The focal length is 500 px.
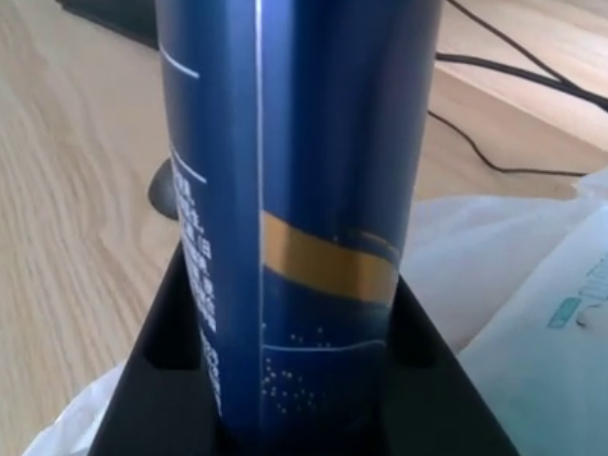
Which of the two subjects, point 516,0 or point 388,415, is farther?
point 516,0

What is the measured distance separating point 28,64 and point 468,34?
0.38m

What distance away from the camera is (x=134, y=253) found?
241 mm

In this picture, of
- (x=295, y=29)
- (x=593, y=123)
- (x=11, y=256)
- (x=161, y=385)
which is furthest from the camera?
(x=593, y=123)

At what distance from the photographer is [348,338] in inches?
2.50

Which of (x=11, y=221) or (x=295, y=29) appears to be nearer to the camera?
(x=295, y=29)

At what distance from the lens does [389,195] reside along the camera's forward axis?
5.8cm

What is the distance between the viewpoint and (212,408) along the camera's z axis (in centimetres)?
7.2

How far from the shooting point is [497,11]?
43.8 centimetres

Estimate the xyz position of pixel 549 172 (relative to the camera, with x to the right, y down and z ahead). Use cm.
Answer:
(17.1, -3.9, 37.7)

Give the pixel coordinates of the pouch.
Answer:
[605, 344]

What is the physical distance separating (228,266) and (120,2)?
54.4 cm

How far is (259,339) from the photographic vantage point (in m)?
0.06

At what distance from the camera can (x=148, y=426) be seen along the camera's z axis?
0.07 metres

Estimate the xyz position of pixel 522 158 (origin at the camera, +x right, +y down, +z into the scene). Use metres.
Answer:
(0.158, -0.050, 0.390)

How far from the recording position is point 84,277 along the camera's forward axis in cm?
22.2

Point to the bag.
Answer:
(484, 227)

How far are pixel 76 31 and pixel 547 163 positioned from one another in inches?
16.44

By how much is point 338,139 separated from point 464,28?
470 mm
